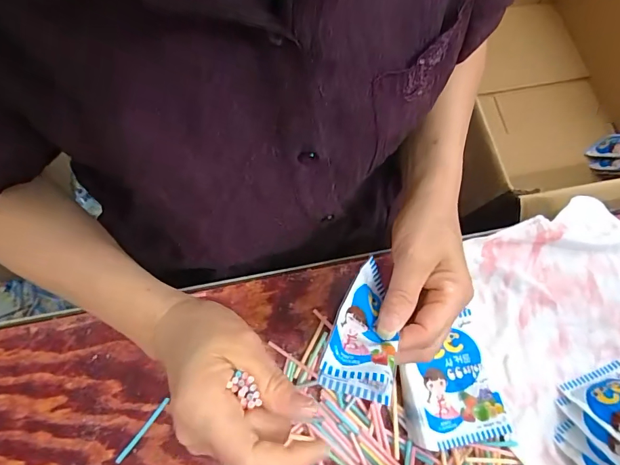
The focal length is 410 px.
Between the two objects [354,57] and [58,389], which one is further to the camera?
[58,389]

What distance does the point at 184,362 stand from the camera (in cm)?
22.9

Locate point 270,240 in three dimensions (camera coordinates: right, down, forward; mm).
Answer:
(-34, 7, 352)

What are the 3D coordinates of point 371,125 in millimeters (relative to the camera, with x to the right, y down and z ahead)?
(41, -72, 276)

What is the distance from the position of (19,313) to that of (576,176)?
3.493 feet

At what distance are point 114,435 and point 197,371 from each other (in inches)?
7.66

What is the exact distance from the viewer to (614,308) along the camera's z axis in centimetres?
39.6

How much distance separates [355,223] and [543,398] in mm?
238

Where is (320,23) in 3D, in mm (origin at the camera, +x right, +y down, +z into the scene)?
(6, -109, 214)

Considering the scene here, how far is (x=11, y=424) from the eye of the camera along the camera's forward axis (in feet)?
1.143

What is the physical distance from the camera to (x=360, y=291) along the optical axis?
0.958 ft

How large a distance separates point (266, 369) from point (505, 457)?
0.254 metres

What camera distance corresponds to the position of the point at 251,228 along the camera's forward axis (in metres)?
0.326

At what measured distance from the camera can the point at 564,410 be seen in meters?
0.365

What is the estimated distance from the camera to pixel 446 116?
0.349 m

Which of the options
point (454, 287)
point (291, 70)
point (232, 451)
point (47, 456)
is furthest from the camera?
point (47, 456)

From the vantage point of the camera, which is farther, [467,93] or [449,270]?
[467,93]

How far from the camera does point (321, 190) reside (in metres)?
0.310

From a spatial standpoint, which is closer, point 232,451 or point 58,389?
point 232,451

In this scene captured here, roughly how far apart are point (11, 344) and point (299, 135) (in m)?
0.329

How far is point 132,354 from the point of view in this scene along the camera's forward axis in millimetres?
369

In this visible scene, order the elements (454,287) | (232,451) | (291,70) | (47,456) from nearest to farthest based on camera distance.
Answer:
(232,451) → (291,70) → (454,287) → (47,456)

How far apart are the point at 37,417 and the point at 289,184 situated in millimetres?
301
